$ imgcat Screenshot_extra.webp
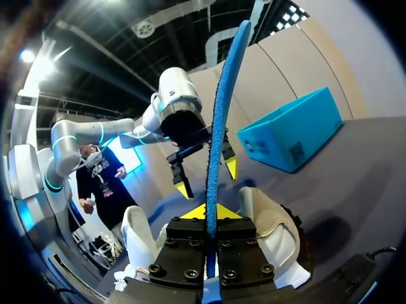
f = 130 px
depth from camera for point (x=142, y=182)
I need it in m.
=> 1.9
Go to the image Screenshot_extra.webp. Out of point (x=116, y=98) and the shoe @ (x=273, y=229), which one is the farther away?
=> point (x=116, y=98)
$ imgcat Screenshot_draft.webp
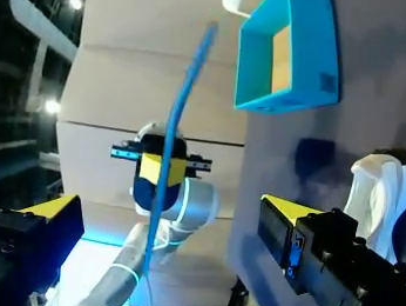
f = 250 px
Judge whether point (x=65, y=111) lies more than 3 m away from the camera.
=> No
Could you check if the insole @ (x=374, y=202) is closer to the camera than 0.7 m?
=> Yes
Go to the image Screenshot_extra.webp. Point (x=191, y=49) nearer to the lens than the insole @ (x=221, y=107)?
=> No
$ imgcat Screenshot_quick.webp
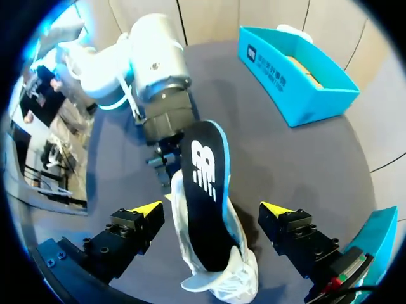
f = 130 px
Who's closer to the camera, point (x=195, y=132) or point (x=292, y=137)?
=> point (x=195, y=132)
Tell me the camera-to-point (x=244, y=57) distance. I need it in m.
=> 0.4
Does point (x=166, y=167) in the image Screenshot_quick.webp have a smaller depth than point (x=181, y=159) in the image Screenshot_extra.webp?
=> Yes
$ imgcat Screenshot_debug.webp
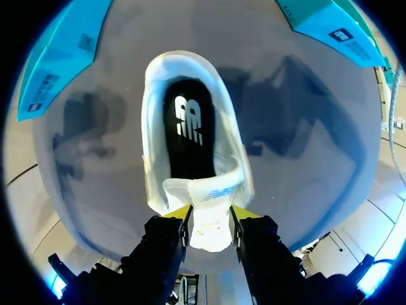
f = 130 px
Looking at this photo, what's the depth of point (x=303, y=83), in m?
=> 0.2
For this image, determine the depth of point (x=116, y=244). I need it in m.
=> 0.3
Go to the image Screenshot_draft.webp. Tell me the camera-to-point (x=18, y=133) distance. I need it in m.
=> 4.4
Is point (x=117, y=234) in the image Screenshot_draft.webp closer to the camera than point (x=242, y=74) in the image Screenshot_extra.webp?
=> No
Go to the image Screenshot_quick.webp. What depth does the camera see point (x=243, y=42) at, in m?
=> 0.3
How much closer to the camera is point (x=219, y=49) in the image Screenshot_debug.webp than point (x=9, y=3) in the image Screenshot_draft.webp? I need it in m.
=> 2.6
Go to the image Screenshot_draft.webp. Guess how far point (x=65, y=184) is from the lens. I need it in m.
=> 1.9
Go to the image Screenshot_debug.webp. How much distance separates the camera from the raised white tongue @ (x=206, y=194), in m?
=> 0.1
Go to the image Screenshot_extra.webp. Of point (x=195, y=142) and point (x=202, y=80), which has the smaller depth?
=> point (x=195, y=142)
